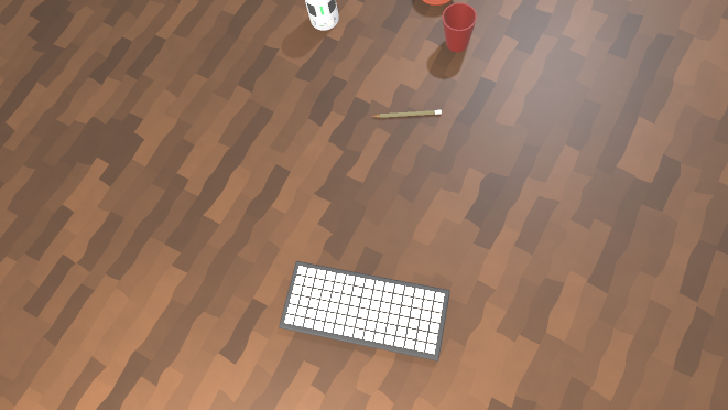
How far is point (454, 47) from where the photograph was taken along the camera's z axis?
132.7 cm

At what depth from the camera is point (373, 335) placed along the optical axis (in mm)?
1130

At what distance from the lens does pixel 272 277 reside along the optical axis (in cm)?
120.1

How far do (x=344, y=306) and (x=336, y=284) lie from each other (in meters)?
0.045

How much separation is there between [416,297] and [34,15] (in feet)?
3.787

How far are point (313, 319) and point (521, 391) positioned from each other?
0.393 meters

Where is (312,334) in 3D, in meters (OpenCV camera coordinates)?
(-0.096, 0.241, 1.146)

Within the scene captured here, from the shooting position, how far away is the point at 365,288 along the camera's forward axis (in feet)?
3.813

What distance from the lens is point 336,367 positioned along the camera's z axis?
1130 mm

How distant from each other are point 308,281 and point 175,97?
0.535 metres

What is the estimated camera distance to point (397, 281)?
1161 mm

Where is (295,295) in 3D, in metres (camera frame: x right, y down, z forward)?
(-0.129, 0.172, 1.166)

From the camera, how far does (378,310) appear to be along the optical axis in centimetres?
114.3

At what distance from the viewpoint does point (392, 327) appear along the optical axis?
1129 millimetres

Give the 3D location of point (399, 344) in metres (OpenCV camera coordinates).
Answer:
(0.063, 0.252, 1.117)

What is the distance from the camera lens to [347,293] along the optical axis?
1.159m
